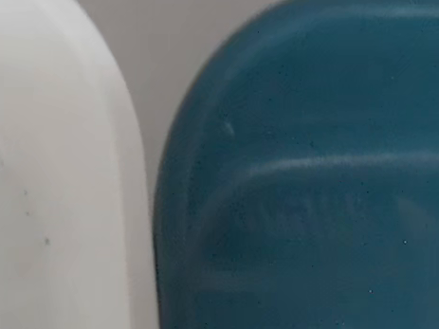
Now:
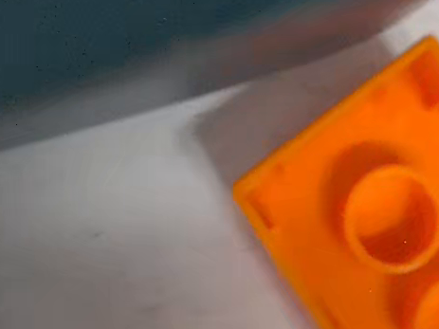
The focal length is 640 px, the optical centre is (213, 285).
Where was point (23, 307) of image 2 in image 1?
out of view
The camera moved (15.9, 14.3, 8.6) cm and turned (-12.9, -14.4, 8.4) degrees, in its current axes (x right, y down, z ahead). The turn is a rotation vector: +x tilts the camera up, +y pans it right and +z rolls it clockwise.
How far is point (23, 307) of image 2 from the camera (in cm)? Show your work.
Match in image 1: out of view, so can't triangulate
Depth ≈ 9.8 cm
